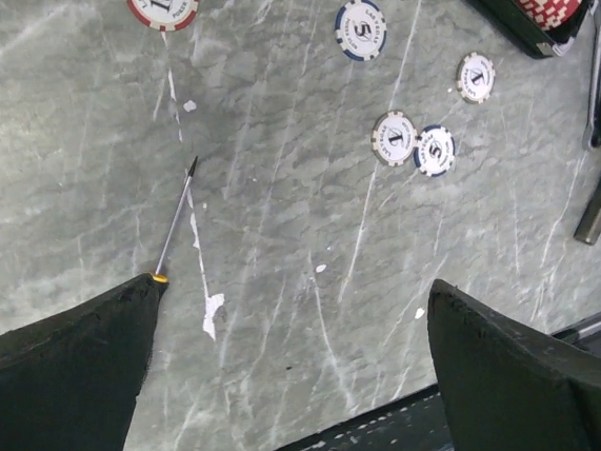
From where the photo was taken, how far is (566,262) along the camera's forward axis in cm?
45.2

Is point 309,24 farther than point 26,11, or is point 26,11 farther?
point 309,24

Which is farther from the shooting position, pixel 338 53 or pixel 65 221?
pixel 338 53

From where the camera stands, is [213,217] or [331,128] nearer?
[213,217]

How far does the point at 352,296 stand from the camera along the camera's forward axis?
34.8 centimetres

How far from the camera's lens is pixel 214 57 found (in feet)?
0.91

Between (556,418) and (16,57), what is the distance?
275mm

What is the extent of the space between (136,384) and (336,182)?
0.22 meters

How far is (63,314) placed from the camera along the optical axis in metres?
0.11

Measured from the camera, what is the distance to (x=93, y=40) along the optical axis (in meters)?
0.25

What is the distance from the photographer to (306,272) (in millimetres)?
328

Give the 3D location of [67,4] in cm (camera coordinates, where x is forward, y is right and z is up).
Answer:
(24.1, -12.2, 11.6)

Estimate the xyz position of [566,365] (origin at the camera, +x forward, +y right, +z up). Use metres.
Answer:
(0.078, 0.047, -0.025)

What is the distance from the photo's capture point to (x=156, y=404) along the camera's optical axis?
0.977 feet

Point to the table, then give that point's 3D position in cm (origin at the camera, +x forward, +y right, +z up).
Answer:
(24, 136), at (24.3, -14.6, 4.7)

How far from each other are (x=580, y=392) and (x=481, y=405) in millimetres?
39

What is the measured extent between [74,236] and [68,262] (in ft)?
0.05

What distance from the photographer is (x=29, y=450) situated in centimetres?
8.2
